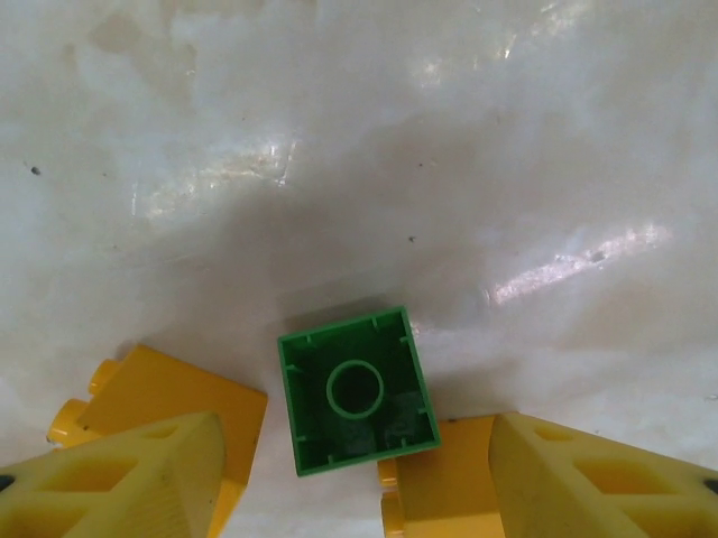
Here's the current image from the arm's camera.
Input: Measure the straight-line distance from the surface at (480, 425) to the surface at (291, 285). [centimetres] Leave out the unit.
Output: 6.7
Input: depth from camera for the surface at (235, 75)
[centimetres] Leave out the unit.
Output: 9.3
Input: Give me the range from the camera to the surface at (675, 258). [centimetres] Leave out the unit.
Output: 11.0
Input: Range to the surface at (43, 248)? [centimetres] Leave out the unit.
Output: 10.7
Input: Estimate the distance between the camera and the surface at (291, 285). [centimetres] Leave out the unit.
Output: 11.1
Input: How far does the camera sit from the surface at (269, 56)? [centimetres] Leave out the unit.
Output: 9.2
Input: The surface at (675, 258) to the surface at (631, 257), how far? [centimetres] Leave out the unit.
Output: 1.2
Input: What's the camera depth reading for the surface at (480, 425)? [centimetres] Leave out the unit.
Output: 12.5
